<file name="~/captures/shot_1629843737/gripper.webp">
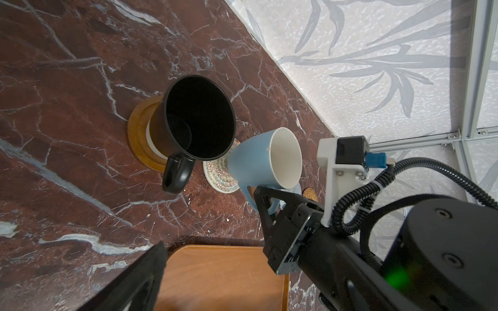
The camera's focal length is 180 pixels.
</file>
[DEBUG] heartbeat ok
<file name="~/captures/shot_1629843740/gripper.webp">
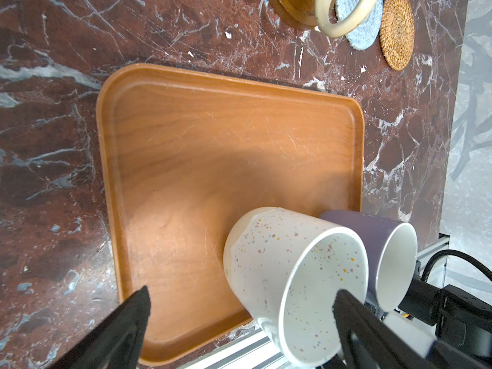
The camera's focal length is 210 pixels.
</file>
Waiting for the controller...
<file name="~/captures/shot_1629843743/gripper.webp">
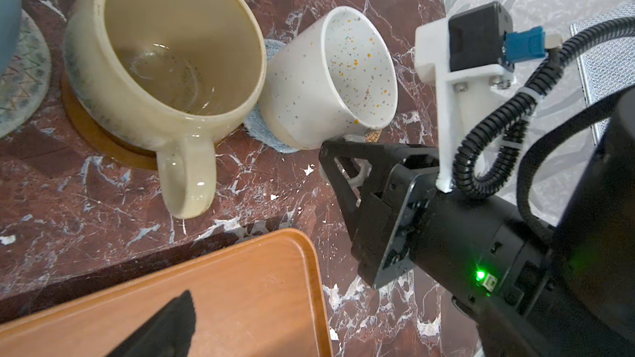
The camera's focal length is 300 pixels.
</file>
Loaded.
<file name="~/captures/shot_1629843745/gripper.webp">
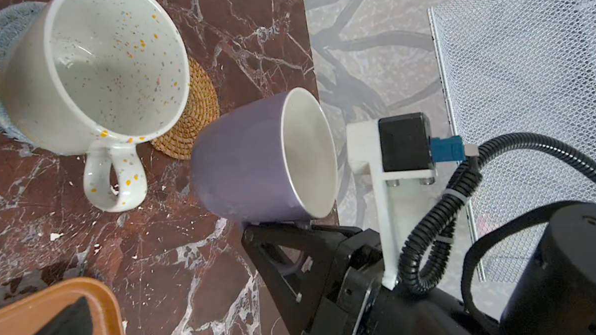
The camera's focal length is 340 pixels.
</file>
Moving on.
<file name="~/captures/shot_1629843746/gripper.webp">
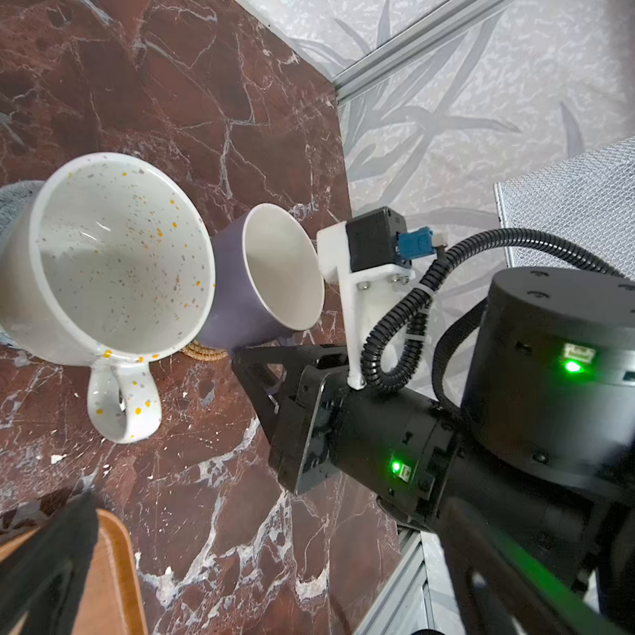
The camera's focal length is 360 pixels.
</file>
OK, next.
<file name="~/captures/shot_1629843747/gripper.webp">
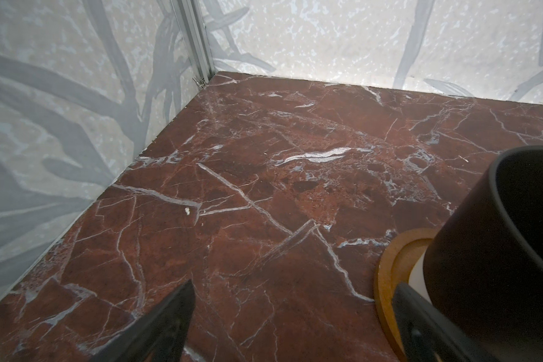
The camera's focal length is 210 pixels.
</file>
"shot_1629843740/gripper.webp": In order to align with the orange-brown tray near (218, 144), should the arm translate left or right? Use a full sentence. The orange-brown tray near (218, 144) is positioned to the gripper's left.
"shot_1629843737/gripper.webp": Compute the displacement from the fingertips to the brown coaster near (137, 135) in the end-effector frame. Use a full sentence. For the tool tip to get to the brown coaster near (137, 135), move it 14.5 cm to the left, 0.5 cm up and 16.0 cm forward.
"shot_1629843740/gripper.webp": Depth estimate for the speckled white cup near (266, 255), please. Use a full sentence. Relative to the camera, the speckled white cup near (266, 255) sits at a depth of 14.9 cm.
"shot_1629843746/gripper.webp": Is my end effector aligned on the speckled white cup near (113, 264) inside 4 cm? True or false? false
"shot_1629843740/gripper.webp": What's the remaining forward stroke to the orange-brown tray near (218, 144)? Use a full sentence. The along-axis distance from the fingertips to the orange-brown tray near (218, 144) works out to 12.4 cm.
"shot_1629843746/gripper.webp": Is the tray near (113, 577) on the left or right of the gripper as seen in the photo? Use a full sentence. To center on the tray near (113, 577), the arm must translate left.
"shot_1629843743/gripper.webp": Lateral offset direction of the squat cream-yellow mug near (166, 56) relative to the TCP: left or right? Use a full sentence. Horizontally, the squat cream-yellow mug near (166, 56) is offset from the gripper to the left.
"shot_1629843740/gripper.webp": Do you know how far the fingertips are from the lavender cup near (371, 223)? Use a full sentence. The distance from the fingertips to the lavender cup near (371, 223) is 18.5 cm.
